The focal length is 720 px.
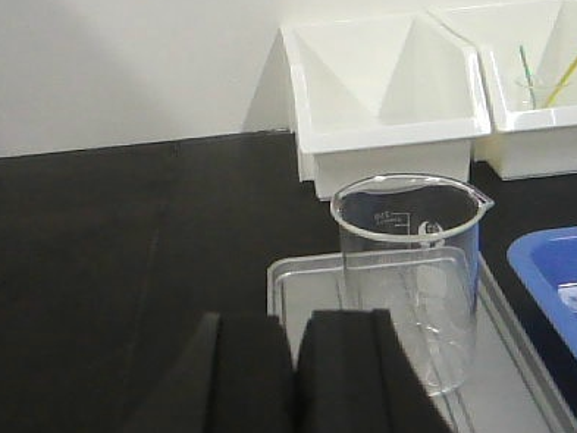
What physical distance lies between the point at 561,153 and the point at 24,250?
44.3cm

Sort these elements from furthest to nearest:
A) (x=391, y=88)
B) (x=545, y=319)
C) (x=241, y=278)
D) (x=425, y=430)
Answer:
(x=391, y=88), (x=241, y=278), (x=545, y=319), (x=425, y=430)

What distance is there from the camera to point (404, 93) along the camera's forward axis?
0.755m

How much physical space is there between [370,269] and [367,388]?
0.251 meters

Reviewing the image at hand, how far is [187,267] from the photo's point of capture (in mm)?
531

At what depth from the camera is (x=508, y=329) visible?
0.421 m

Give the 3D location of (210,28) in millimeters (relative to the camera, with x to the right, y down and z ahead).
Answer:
(-81, -194, 741)

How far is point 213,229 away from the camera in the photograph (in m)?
0.583

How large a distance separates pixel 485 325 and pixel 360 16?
422 millimetres

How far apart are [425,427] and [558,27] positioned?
74.1cm

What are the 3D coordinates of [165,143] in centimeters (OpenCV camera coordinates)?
(-13.5, -8.0, 78.1)

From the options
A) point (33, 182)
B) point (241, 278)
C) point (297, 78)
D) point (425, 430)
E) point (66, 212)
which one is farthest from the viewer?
point (33, 182)

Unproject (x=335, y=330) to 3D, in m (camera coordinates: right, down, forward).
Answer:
(0.007, 0.018, 0.118)

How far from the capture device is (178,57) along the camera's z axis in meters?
0.752

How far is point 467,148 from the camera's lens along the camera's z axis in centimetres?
58.2

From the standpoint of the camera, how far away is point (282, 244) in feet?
1.803

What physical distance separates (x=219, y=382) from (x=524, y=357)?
33.2 cm

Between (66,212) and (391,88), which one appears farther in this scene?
(391,88)

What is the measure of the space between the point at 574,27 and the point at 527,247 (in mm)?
373

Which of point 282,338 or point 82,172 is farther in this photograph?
point 82,172

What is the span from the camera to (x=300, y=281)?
19.54 inches

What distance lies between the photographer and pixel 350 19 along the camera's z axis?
74.4 cm

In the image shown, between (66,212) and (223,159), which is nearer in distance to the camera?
(66,212)
